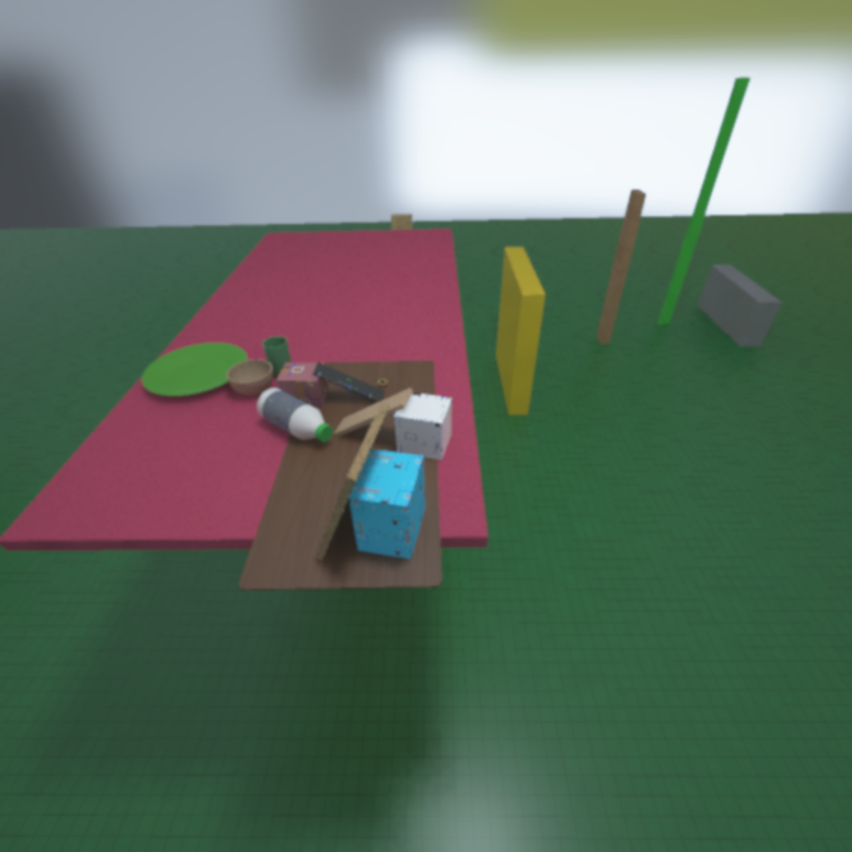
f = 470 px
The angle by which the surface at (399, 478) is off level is 0°.
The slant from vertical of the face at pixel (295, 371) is 90°.
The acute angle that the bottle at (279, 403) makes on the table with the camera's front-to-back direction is 51°.
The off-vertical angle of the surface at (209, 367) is 90°.
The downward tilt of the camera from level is 39°.
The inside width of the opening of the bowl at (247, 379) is 8 centimetres.
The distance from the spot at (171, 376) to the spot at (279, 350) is 26 centimetres.
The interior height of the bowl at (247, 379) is 4 centimetres.
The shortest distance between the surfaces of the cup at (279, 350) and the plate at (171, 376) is 5 centimetres.
